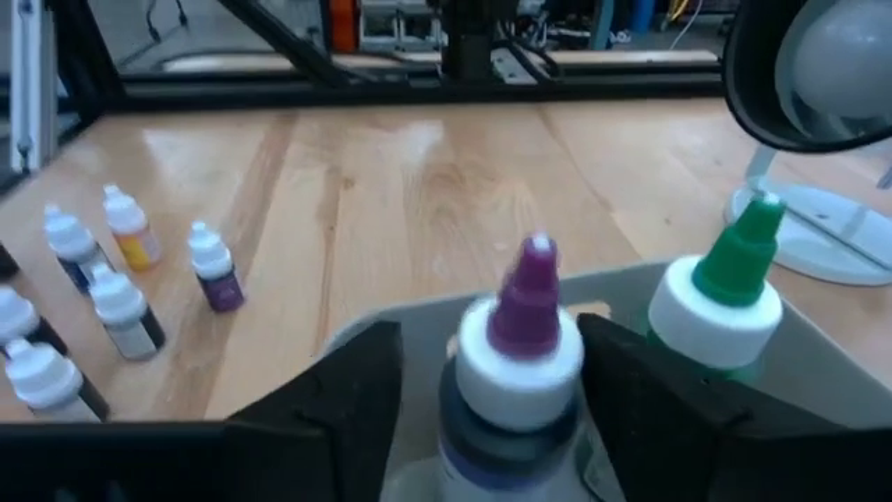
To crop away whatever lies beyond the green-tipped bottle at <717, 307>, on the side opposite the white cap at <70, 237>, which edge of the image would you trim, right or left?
right

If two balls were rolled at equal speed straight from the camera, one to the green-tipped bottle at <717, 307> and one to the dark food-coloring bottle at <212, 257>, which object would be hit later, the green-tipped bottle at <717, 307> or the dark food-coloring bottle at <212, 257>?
the dark food-coloring bottle

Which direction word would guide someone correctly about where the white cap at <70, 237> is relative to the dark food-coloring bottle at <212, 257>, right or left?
left

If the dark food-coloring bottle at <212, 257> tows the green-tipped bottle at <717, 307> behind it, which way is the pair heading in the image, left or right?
left

